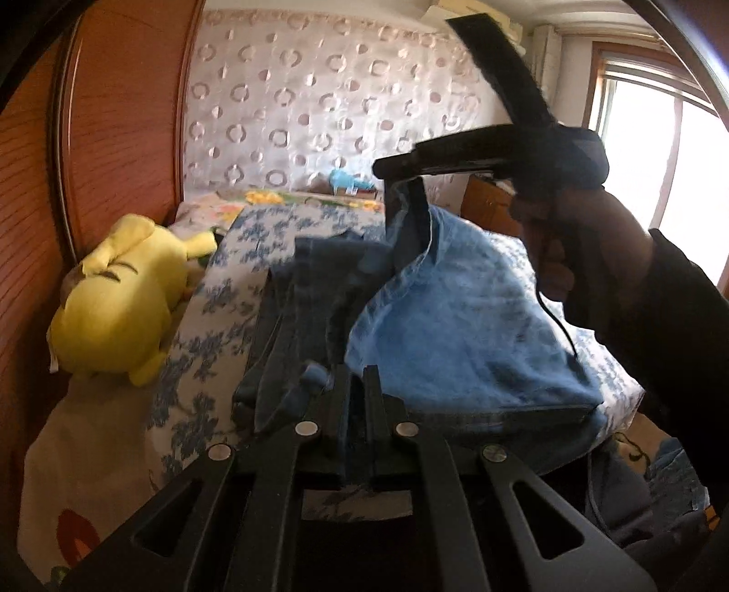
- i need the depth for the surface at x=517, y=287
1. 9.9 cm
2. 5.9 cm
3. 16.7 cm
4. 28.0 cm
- 4
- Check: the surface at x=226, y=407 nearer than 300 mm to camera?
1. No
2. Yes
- 2
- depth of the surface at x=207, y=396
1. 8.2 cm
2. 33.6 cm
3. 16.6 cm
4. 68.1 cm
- 3
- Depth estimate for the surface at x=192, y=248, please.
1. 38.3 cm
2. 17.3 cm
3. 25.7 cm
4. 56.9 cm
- 4
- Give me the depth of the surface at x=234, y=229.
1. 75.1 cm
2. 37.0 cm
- 2
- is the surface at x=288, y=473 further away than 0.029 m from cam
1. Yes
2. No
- 1
